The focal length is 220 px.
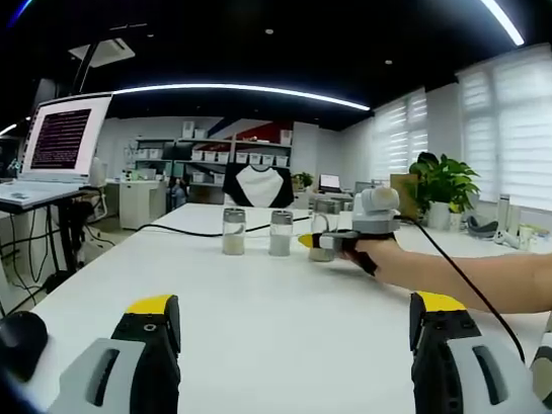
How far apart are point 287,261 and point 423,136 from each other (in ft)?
10.635

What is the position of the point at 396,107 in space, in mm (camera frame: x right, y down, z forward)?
(2153, -1816, 3113)

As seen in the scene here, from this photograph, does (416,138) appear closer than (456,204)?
No

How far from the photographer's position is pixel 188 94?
13.443 ft

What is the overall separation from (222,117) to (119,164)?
3.050m

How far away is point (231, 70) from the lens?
3.064 metres

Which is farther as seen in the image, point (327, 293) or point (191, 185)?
point (191, 185)

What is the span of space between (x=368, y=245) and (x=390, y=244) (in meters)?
0.035

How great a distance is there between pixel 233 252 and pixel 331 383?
0.318 m

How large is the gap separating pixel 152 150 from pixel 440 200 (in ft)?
18.157

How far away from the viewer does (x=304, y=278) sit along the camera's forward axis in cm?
32.7

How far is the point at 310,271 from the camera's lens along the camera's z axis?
0.356 meters

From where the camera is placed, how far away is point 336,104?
14.418 ft

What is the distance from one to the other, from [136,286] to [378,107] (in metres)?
4.656

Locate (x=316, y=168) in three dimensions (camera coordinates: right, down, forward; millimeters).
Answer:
(987, -946, 5107)

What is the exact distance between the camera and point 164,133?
4610 millimetres

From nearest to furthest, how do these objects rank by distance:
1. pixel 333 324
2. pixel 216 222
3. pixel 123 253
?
pixel 333 324
pixel 123 253
pixel 216 222

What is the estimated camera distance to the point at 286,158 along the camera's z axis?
5016mm

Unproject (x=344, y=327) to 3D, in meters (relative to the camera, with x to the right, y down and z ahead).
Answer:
(0.073, 0.134, 0.199)

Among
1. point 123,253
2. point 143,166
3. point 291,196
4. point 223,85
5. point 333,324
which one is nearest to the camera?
point 333,324

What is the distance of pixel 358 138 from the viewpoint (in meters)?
4.516

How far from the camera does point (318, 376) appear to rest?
0.131 metres

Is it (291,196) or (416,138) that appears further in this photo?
(416,138)
